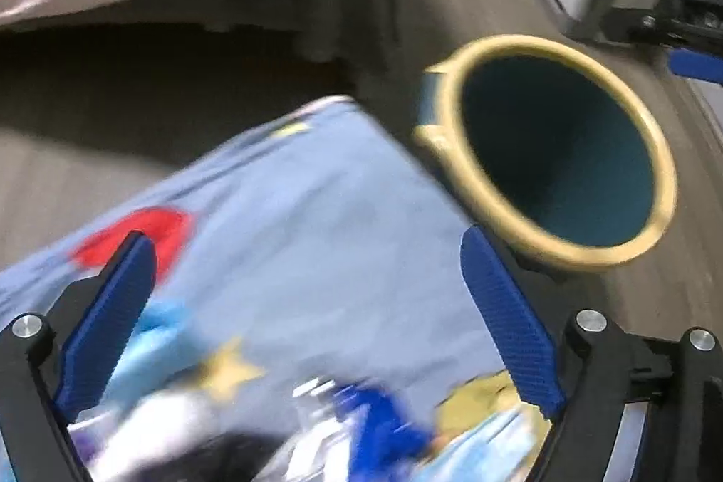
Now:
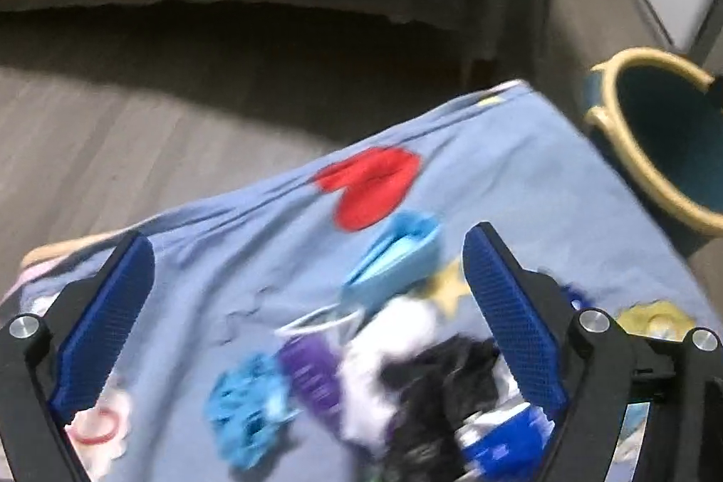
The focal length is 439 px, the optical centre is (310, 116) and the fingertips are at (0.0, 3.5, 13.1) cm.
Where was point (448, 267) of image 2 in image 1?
[222, 350]
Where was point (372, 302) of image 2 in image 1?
[126, 399]
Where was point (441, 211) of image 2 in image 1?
[213, 283]
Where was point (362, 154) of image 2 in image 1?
[122, 220]
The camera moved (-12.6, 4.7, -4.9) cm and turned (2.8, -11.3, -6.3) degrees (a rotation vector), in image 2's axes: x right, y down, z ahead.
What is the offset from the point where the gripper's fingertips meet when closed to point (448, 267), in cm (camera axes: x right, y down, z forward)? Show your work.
Same point in image 1: (222, 350)
Lens distortion: too large to triangulate
Depth by eye ≈ 30.0 cm
Right of the camera ≈ 10.2 cm
Down from the camera ≈ 11.2 cm
From the fingertips = (right, down, depth) - fingertips = (10.2, 11.2, 30.0) - (0.0, 3.5, 13.1) = (10.2, 7.7, 16.9) cm
If I closed now, would that point be between the fingertips? no
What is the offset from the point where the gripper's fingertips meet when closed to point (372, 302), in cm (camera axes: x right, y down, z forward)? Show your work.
Same point in image 1: (126, 399)
Lens distortion: too large to triangulate
Depth by eye ≈ 25.8 cm
Right of the camera ≈ 3.9 cm
Down from the camera ≈ 11.8 cm
From the fingertips = (right, down, depth) - fingertips = (3.9, 11.8, 25.8) - (0.0, 3.5, 13.1) = (3.9, 8.3, 12.7) cm
If I closed now, would that point be between the fingertips? no
